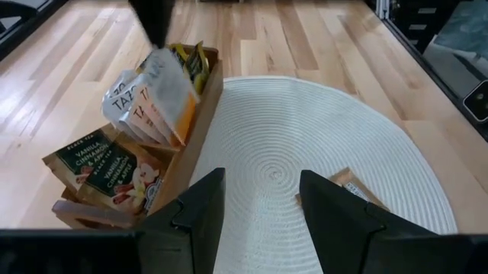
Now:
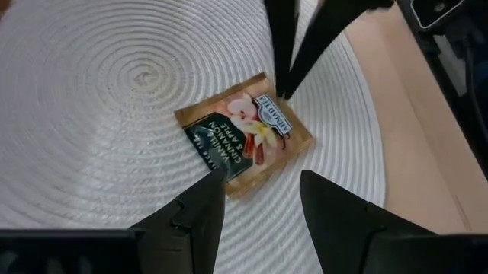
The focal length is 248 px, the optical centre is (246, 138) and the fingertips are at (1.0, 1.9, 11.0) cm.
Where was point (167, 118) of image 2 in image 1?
[290, 199]
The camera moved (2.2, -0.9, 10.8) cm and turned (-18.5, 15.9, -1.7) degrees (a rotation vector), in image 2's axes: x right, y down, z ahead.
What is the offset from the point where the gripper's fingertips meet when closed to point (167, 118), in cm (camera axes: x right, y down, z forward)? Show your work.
Match in image 1: (290, 199)
Lens distortion: small
Corrected for the turn = (290, 199) rotated by (18.5, -15.9, 1.7) degrees = (219, 117)
Parallax in x = 219 - 167 = 52 px
Pixels from centre = 219 - 246 = -27 px
Depth = (focal length * move right - pixels from centre * move ahead) / parallax = (248 * 2.2 - (-27) * 10.8) / 52 = (545.6 - (-291.6)) / 52 = 837.2 / 52 = 16.1 cm
Right of the camera = (x - centre x) * depth / focal length = (167 - 246) * 16.1 / 248 = -5.1 cm
Down from the camera = (y - centre y) * depth / focal length = (118 - 138) * 16.1 / 248 = -1.3 cm
From the fingertips = (right, down, depth) - fingertips = (-5.1, -1.3, 16.1) - (1.0, 1.9, 11.0) = (-6.1, -3.2, 5.1) cm
Between the fingers? no
